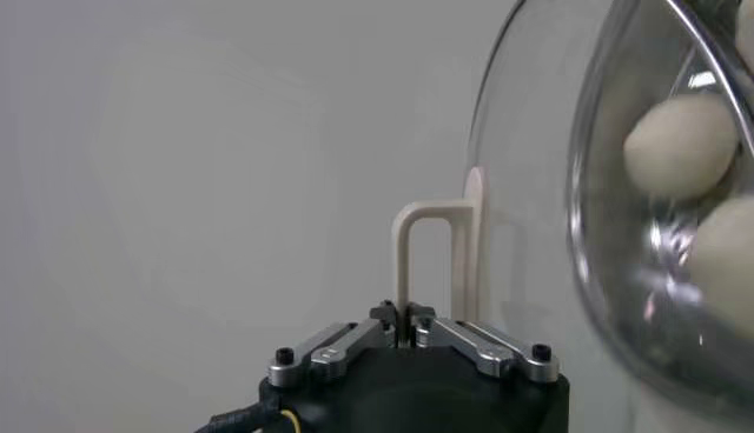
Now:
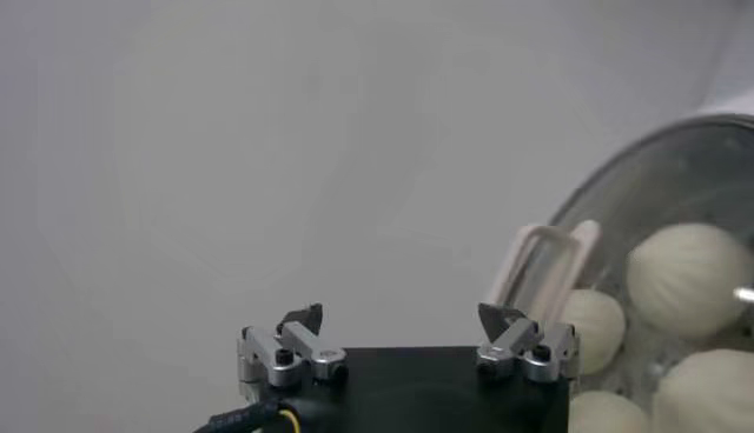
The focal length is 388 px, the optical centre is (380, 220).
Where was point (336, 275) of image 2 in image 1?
[374, 206]
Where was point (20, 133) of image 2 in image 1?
[6, 173]
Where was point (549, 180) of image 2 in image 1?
[572, 20]
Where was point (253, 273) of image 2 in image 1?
[290, 233]
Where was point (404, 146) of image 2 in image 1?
[399, 42]
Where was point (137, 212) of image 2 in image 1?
[151, 212]
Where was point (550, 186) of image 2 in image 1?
[576, 27]
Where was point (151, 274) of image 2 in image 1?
[190, 269]
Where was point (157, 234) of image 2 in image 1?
[180, 227]
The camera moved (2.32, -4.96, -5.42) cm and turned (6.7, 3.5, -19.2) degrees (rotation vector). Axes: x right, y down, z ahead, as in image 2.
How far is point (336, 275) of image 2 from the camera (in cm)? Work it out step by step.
Match in image 1: (374, 206)
Lens distortion: small
With the camera's turn undone = (374, 206) rotated by (-6.7, -3.5, 19.2) degrees = (348, 245)
Parallax in y = 245 - 275 = -30 px
Pixels from centre = 245 - 220 = 25 px
Depth = (focal length * move down - pixels from centre * move ahead) / parallax = (388 * (-4.96) - 25 * (-5.42)) / (-30) = (-1924.48 - (-135.5)) / (-30) = -1788.98 / (-30) = 59.6 cm
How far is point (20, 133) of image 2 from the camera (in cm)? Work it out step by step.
Match in image 1: (6, 173)
Lens distortion: small
With the camera's turn undone = (6, 173) rotated by (-6.7, -3.5, 19.2) degrees = (0, 88)
Parallax in y = 88 - 133 = -45 px
Pixels from centre = 88 - 220 = -132 px
Depth = (focal length * move down - pixels from centre * move ahead) / parallax = (388 * (-4.96) - (-132) * (-5.42)) / (-45) = (-1924.48 - 715.44) / (-45) = -2639.92 / (-45) = 58.7 cm
